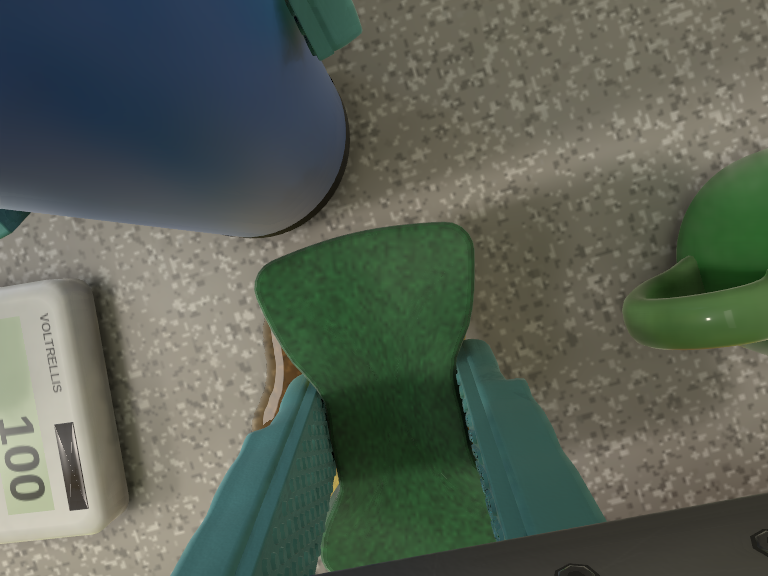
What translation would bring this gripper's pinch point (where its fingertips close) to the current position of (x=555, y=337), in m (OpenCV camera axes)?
(0.063, -0.013, 0.046)

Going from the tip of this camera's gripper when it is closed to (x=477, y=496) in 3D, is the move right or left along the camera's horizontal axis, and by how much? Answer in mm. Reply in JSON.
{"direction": "right", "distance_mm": 23}

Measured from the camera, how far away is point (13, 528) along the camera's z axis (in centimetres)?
22.9

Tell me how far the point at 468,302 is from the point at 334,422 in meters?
0.050

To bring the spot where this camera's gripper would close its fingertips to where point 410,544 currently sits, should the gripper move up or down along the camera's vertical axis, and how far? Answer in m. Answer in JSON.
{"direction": "down", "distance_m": 0.041}

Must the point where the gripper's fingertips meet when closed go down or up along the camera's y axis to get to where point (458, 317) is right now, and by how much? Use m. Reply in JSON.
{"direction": "up", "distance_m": 0.024}

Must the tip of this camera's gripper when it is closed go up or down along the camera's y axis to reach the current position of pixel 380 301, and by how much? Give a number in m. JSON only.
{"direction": "up", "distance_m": 0.029}

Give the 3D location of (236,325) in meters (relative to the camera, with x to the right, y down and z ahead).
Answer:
(-0.060, 0.015, 0.237)

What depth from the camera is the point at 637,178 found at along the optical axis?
22.4 cm

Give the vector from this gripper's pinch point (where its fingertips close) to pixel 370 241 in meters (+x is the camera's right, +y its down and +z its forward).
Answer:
(-0.007, -0.045, -0.021)

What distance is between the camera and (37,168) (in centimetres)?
7.7

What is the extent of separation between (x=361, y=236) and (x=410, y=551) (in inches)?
3.59

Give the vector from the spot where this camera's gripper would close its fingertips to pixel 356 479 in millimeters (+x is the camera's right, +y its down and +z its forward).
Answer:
(-11, 21, -18)

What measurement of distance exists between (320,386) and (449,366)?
0.118ft

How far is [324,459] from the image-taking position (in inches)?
6.03

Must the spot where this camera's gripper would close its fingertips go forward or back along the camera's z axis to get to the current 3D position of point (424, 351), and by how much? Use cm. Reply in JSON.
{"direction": "back", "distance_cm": 2.1}

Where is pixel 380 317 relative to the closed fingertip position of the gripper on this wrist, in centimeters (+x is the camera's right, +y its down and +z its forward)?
(-0.5, -2.4, -1.9)

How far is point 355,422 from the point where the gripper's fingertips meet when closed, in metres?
0.023

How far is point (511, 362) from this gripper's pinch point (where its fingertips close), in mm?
67

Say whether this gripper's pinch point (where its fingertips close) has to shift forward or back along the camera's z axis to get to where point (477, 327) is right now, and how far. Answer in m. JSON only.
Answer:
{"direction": "forward", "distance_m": 0.048}
